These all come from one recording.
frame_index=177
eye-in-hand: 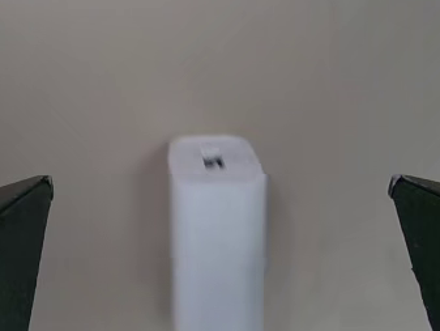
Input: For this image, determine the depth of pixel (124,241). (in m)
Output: 0.143 m.
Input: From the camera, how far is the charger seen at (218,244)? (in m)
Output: 0.121 m.
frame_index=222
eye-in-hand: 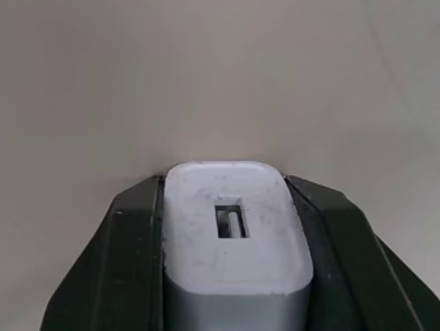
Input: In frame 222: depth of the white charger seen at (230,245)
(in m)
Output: 0.085 m.
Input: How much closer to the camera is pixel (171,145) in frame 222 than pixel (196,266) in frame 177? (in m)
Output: 0.027 m.
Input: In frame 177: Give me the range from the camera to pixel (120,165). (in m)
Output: 0.140 m.
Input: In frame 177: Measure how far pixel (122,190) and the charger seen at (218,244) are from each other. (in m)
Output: 0.035 m.
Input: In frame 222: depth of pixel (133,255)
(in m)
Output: 0.075 m.
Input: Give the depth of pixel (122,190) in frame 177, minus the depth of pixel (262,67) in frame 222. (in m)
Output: 0.050 m.
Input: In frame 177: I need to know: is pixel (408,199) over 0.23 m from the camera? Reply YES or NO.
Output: NO.
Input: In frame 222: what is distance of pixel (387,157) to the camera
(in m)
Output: 0.106 m.
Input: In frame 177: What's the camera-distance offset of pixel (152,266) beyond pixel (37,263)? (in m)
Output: 0.052 m.
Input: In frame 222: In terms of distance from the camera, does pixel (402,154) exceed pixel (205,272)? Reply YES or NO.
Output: YES.
